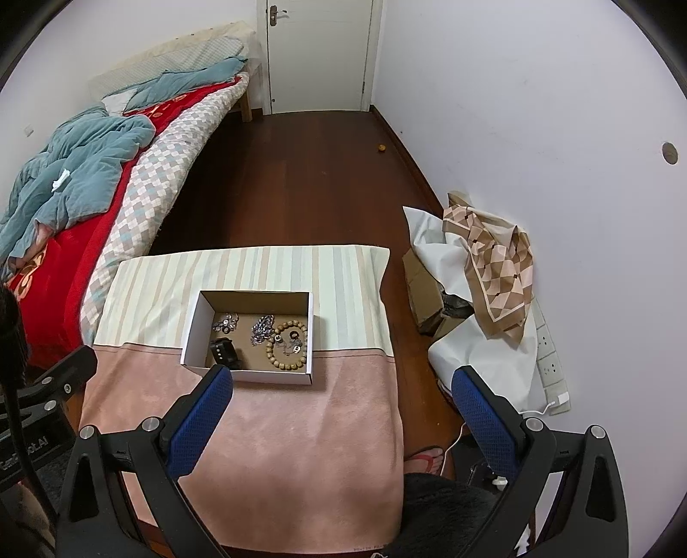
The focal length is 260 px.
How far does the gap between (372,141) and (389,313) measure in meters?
1.346

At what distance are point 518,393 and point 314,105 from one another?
2.436 m

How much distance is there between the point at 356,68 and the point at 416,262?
189.2 centimetres

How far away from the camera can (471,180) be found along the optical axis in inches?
35.23

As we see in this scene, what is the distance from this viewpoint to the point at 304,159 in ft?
4.811

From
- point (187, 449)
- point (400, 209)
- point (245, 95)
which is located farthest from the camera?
point (245, 95)

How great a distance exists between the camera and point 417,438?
28.24 inches

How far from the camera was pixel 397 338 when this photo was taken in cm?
90.4

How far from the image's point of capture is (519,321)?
2.023ft

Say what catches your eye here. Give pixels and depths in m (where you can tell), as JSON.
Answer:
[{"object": "patterned scarf", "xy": [494, 266], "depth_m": 0.692}, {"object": "wooden floor", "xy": [301, 180], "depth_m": 1.343}, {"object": "bead bracelet", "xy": [289, 346]}, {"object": "closed white door", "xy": [318, 56]}]

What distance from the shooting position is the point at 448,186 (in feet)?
3.583

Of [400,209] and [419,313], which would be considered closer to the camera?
[419,313]

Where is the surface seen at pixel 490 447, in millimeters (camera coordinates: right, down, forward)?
(52, 54, 70)

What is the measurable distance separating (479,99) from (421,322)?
0.863 meters

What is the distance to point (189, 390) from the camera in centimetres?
35.1

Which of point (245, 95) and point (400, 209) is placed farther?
point (245, 95)

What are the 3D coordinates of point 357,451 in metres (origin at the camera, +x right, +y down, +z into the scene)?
(0.024, 0.227, 0.329)

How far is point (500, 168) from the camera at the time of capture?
27.68 inches
